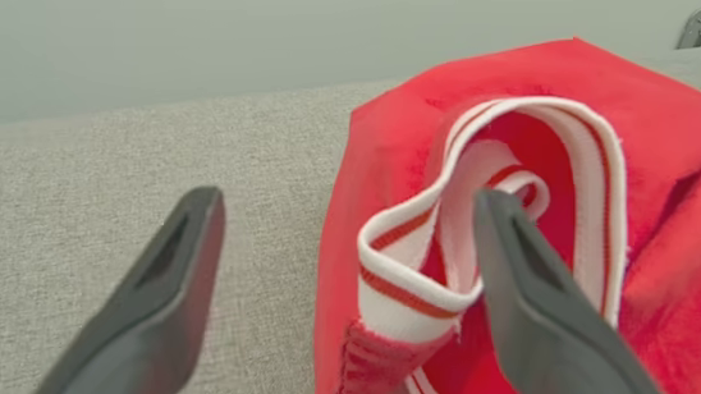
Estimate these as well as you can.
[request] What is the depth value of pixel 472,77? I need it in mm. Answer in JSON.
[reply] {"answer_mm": 229}
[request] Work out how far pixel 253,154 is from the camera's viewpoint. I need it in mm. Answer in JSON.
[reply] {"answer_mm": 298}
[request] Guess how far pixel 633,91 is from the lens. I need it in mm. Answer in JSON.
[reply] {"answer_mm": 214}
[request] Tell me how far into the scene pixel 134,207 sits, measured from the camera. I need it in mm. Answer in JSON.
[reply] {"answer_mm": 259}
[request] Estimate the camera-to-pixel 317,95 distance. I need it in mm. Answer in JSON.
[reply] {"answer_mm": 353}
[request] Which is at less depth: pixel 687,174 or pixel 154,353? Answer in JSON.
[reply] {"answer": "pixel 154,353"}
